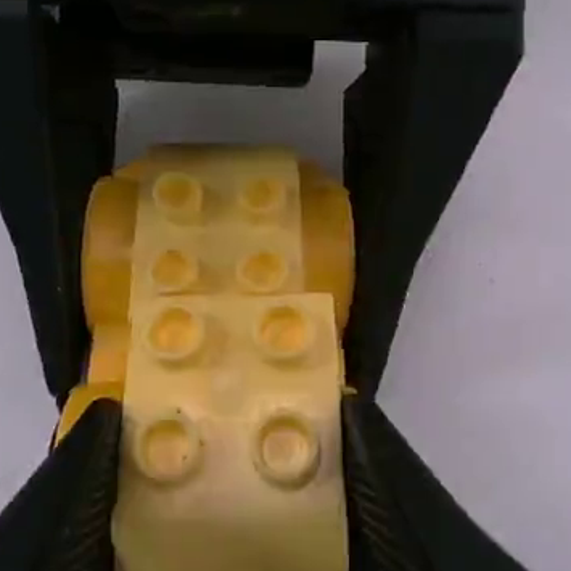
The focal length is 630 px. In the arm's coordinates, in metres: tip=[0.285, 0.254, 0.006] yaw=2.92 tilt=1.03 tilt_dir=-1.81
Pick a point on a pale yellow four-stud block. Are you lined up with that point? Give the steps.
Pale yellow four-stud block: at (230, 534)
Going straight down, the gripper lands at: (239, 433)
Offset right in the image ~ -0.001 m
Offset up in the image ~ -0.014 m
Image right, in the arm's axes = (cos(yaw), sin(yaw)) = (cos(2.92), sin(2.92)) = (-0.976, 0.220)
Image up, in the arm's axes = (-sin(yaw), cos(yaw)) = (-0.220, -0.976)
Move = offset right * image right + offset up * image up = -0.001 * (-0.976, 0.220) + (-0.014) * (-0.220, -0.976) = (0.004, 0.013) m
New position = tip + move = (0.285, 0.254) + (0.004, 0.013) = (0.289, 0.267) m
Length of the move = sqrt(0.004**2 + 0.013**2) = 0.014 m
Lined up (within 0.02 m)? 0.014 < 0.02, so yes
